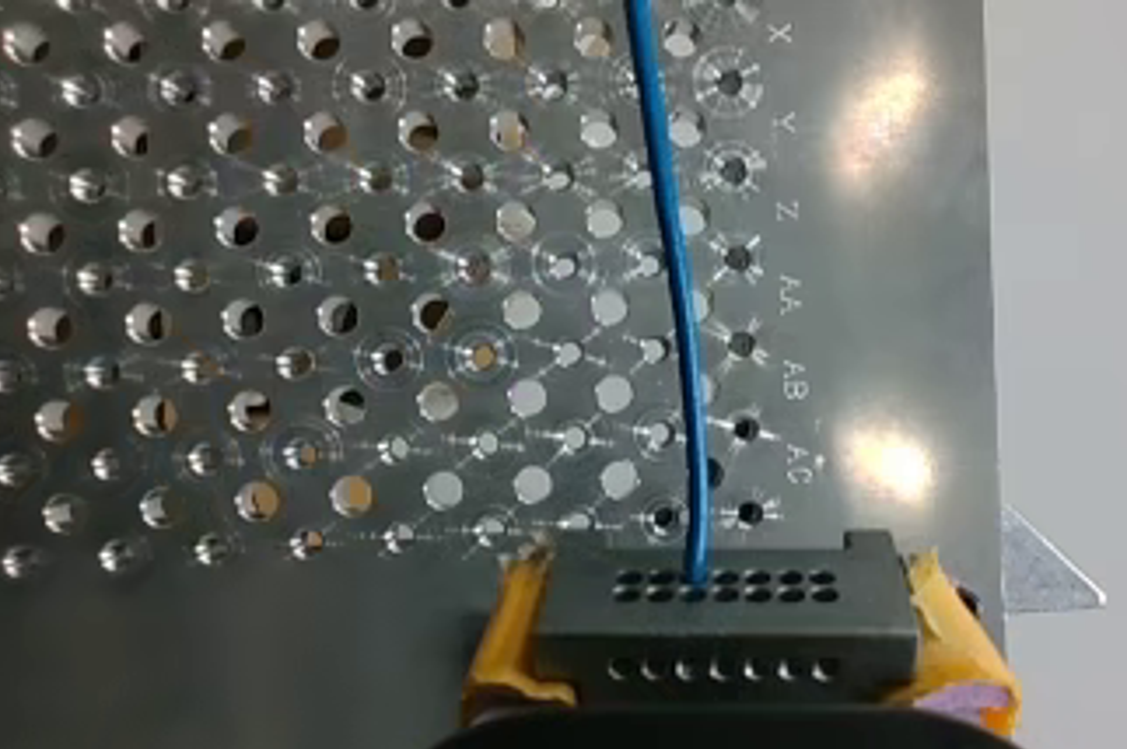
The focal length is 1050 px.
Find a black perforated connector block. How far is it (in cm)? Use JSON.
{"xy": [796, 631], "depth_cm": 10.8}
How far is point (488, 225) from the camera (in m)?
0.238
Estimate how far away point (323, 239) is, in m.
0.235
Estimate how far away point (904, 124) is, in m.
0.250
